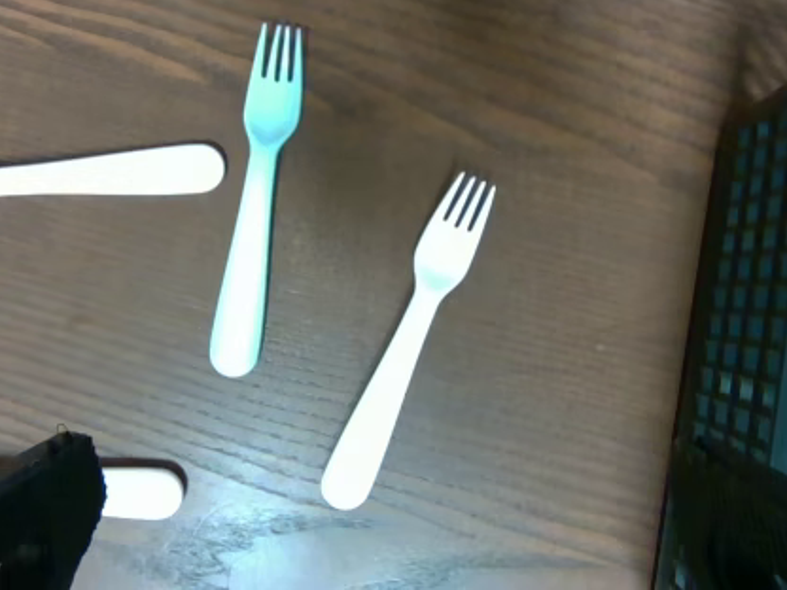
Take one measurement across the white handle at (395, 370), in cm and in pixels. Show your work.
Actual span ≈ 10.8 cm
Endpoints: (335, 507), (431, 291)
Span in pixels = √((431 - 335)² + (507 - 291)²) = 236 px
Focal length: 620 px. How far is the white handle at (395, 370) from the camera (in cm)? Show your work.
Distance = focal length × actual span / span in pixels = 620 × 10.8 / 236 = 28.4 cm
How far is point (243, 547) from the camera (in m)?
0.28
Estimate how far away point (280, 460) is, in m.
0.28
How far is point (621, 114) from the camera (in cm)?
29.7
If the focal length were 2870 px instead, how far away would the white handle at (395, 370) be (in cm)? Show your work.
Distance = focal length × actual span / span in pixels = 2870 × 10.8 / 236 = 131.3 cm
